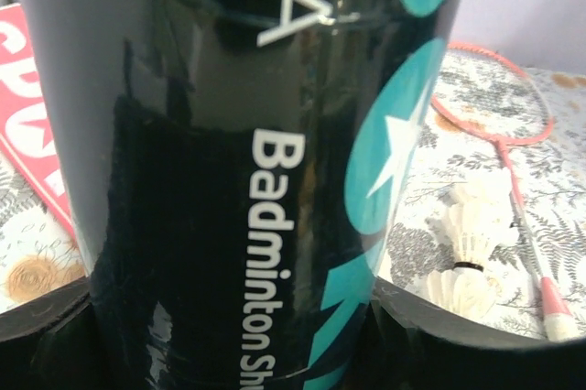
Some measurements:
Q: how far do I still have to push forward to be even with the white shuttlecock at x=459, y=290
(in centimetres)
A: 10.0
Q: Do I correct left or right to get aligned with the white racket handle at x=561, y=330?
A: right
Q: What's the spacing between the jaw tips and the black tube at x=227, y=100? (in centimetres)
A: 10.5
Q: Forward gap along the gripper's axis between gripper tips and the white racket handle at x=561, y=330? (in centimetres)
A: 6.6
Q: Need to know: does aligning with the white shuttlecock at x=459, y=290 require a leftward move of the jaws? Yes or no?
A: No.
